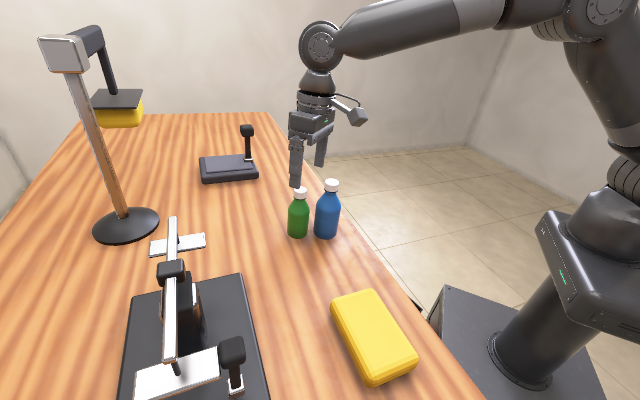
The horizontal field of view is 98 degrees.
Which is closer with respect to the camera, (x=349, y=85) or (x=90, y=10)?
(x=90, y=10)

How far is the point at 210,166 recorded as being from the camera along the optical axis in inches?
31.55

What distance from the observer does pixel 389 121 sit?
9.416ft

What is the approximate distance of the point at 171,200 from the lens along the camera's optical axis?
2.322ft

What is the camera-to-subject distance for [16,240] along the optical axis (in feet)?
1.81

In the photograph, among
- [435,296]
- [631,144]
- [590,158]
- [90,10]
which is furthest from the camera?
[590,158]

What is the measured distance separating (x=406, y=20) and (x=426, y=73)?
266.3 centimetres

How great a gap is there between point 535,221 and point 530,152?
96.3 centimetres

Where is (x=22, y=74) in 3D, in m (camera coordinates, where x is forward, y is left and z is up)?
(1.656, 1.757, 0.741)

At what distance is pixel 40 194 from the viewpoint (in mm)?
675

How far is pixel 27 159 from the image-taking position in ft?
6.21

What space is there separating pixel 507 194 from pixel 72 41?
299.1cm

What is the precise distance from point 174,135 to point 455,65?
281.2 centimetres

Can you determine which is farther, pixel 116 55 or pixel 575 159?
pixel 575 159

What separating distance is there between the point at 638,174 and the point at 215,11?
2187mm

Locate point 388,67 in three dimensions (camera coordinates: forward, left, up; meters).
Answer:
(2.532, -0.619, 1.197)

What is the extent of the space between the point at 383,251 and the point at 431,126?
6.461 ft

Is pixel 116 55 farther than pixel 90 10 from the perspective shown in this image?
Yes

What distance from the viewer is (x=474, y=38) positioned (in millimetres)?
2709

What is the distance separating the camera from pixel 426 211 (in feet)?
7.20

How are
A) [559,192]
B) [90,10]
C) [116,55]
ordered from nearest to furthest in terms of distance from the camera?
[90,10] < [116,55] < [559,192]

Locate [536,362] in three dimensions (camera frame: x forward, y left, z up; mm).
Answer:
(836, -646, -485)

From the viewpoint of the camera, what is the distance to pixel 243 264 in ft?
1.84
